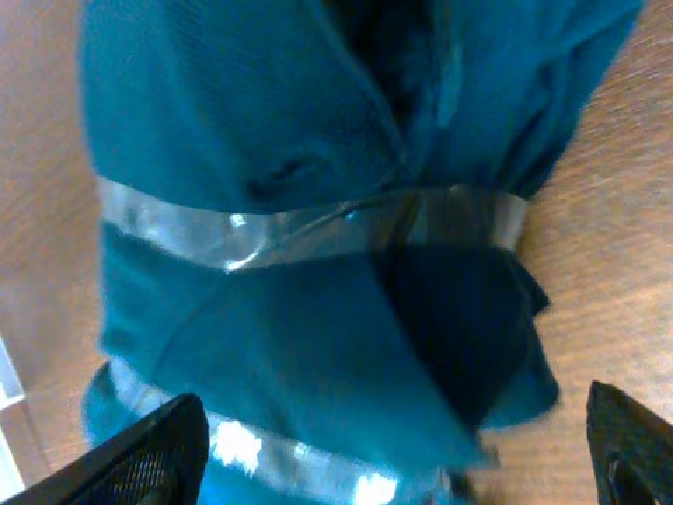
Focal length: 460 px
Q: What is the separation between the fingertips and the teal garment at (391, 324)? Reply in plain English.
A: 0.022 meters.
